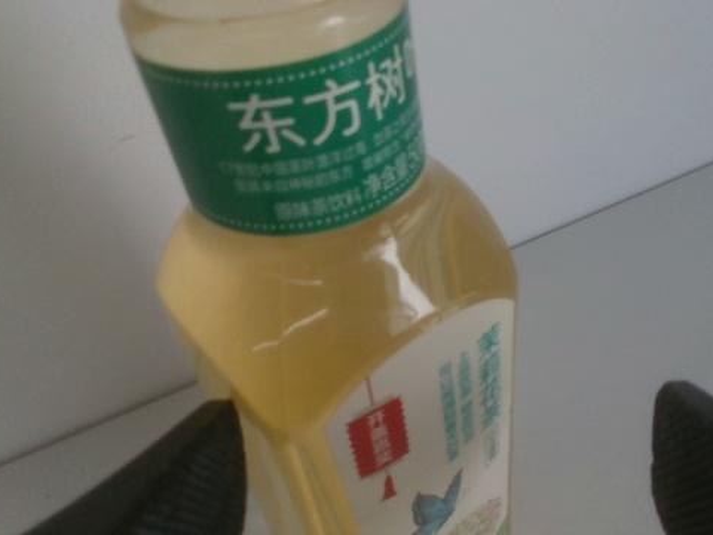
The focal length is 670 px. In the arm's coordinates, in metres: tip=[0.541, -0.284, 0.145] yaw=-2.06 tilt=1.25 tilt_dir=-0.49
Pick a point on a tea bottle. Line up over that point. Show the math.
Tea bottle: at (346, 311)
Where the gripper would land: below the picture
Offset right in the picture ≈ -0.018 m
Offset up in the picture ≈ 0.010 m
Picture right, in the arm's axes = (cos(yaw), sin(yaw)) = (cos(-2.06), sin(-2.06)) = (-0.470, -0.883)
Picture up, in the arm's axes = (-sin(yaw), cos(yaw)) = (0.883, -0.470)
Move = offset right · picture right + offset up · picture up = -0.018 · (-0.470, -0.883) + 0.010 · (0.883, -0.470) = (0.017, 0.011) m
Goal = tip + move = (0.541, -0.284) + (0.017, 0.011) = (0.558, -0.273) m
Length of the move = √(0.017² + 0.011²) = 0.02025 m
Lined up before the move (within 0.02 m)? 0.02025 ≥ 0.02, so no
